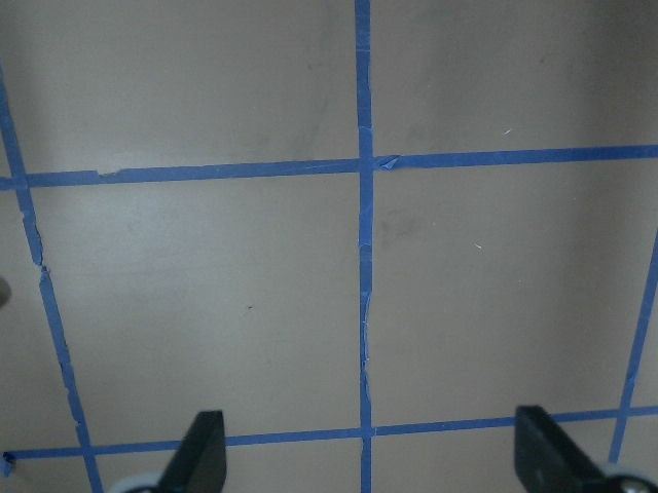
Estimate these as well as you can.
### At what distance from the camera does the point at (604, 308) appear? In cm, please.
~39.5 cm

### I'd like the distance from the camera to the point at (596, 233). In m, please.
~0.371 m

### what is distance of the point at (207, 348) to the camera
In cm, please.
~38.5 cm

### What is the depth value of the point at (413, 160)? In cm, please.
~34.3 cm

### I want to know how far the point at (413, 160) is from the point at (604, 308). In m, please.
~0.208 m

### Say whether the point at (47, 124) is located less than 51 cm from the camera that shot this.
yes

